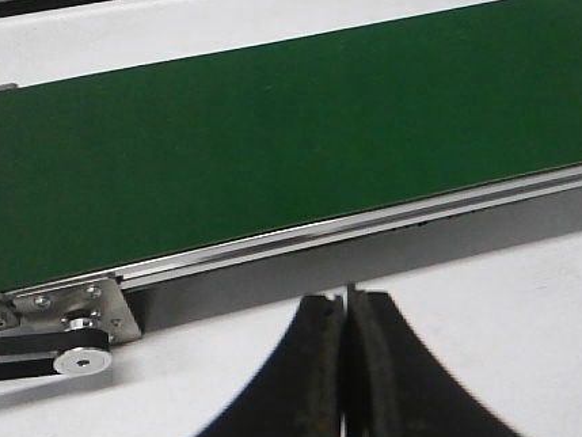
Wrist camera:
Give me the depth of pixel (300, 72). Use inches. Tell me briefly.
Along the camera's viewing axis, pixel (300, 72) is 16.4 in out.
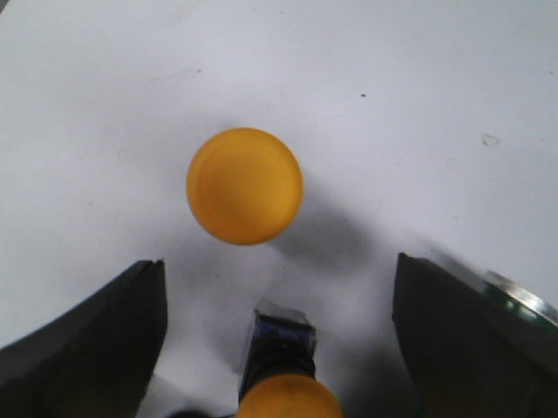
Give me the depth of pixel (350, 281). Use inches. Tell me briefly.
Along the camera's viewing axis, pixel (350, 281) is 8.6 in out.
